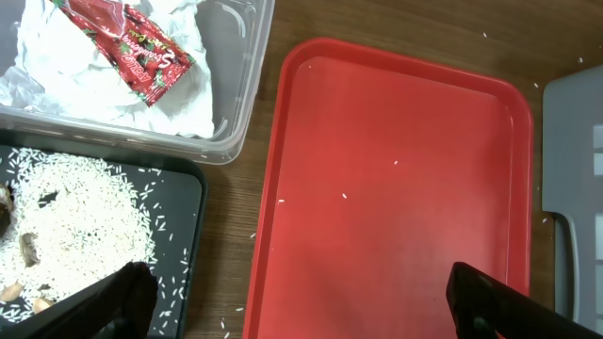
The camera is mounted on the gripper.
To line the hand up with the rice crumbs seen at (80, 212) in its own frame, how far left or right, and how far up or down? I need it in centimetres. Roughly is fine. 19 cm to the left and 8 cm down.
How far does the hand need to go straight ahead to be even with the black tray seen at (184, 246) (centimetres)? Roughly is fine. 15 cm.
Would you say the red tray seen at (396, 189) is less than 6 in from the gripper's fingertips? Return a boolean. False
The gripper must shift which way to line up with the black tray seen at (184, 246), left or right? Left.
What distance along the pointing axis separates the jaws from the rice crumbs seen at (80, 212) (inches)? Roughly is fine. 6 in.
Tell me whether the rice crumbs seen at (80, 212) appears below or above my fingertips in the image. Above.
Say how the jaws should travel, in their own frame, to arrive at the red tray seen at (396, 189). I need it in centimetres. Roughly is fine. 10 cm to the right, 9 cm down and 21 cm forward.
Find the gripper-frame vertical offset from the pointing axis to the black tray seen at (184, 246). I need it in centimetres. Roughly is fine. 11 cm down.
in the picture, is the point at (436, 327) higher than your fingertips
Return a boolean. False.
